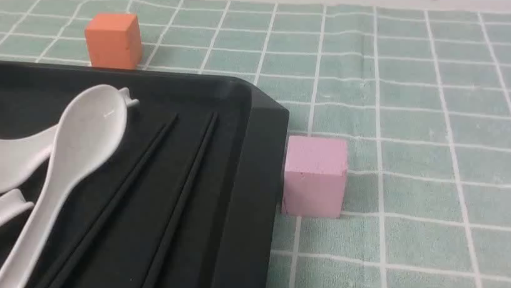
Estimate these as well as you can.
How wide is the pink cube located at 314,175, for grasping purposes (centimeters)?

3 cm

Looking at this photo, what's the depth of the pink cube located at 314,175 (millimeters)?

317 mm

